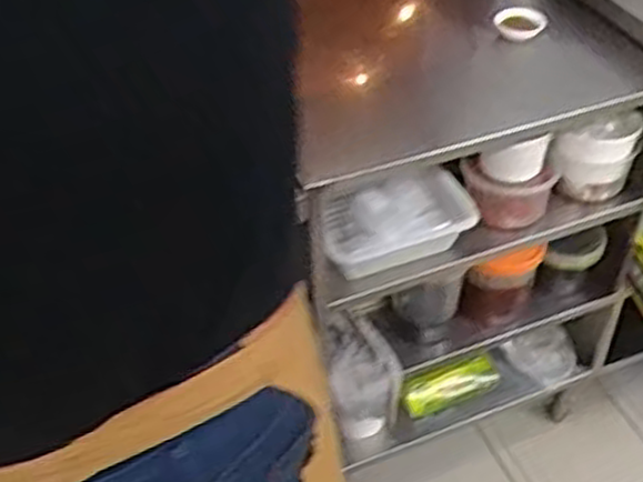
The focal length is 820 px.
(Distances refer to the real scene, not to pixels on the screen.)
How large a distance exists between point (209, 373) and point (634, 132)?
0.884 metres

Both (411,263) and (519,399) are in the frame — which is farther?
(519,399)

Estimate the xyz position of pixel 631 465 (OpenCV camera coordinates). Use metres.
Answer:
(0.642, 0.466, 1.690)

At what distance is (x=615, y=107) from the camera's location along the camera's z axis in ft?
3.806

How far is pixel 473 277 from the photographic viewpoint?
4.380 feet

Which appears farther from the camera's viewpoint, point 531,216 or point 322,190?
point 531,216

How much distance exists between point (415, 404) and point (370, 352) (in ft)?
0.920

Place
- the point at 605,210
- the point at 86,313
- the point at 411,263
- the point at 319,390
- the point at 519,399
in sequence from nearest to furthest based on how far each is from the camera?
the point at 86,313, the point at 319,390, the point at 411,263, the point at 605,210, the point at 519,399

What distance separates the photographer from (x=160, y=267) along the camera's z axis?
2.011ft

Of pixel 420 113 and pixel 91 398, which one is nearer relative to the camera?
pixel 91 398

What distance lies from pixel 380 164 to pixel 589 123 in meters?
0.369

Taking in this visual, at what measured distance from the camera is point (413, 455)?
1.669 metres

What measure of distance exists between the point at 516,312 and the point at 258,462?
32.58 inches

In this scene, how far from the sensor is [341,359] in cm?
136.0

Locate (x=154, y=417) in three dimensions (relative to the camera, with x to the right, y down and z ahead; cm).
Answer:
(-12.1, 12.8, 60.2)

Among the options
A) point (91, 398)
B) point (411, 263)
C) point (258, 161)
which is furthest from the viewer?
point (411, 263)

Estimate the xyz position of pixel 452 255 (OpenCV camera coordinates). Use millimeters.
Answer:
(196, 22, 1228)

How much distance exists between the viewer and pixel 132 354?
0.685m

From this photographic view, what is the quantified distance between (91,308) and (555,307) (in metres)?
1.016

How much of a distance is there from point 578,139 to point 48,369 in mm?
869

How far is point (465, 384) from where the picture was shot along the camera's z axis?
1.608 m

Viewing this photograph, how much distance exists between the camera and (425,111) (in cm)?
134.7

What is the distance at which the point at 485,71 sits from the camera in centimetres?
131.1
